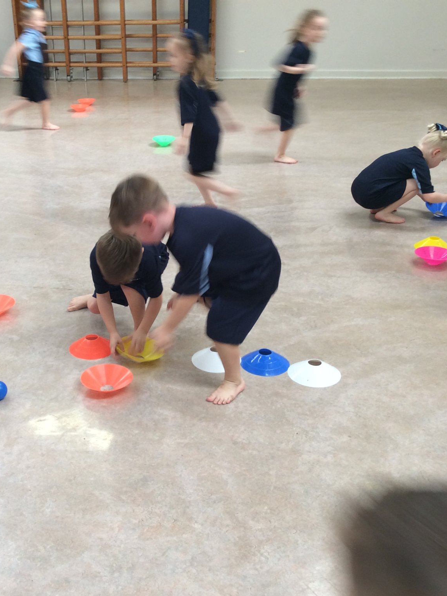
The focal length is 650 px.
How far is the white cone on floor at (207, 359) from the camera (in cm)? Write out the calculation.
Endpoints: (191, 360), (221, 360)
True size ~ 13.5 cm
Size in the image = 221 - 191 = 30 px
Depth = focal length * true size / size in the image = 650 * 13.5 / 30 = 292.5 cm
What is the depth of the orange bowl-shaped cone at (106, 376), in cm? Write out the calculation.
Endpoints: (80, 378), (132, 378)
True size ~ 22.2 cm
Size in the image = 132 - 80 = 52 px
Depth = focal length * true size / size in the image = 650 * 22.2 / 52 = 277.5 cm
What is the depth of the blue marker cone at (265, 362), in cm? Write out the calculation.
Endpoints: (240, 359), (289, 365)
True size ~ 21.5 cm
Size in the image = sqrt((289 - 240)**2 + (365 - 359)**2) = 49 px
Depth = focal length * true size / size in the image = 650 * 21.5 / 49 = 285.2 cm
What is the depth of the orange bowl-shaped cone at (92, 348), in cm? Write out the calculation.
Endpoints: (69, 347), (109, 347)
True size ~ 18.7 cm
Size in the image = 109 - 69 = 40 px
Depth = focal length * true size / size in the image = 650 * 18.7 / 40 = 303.9 cm
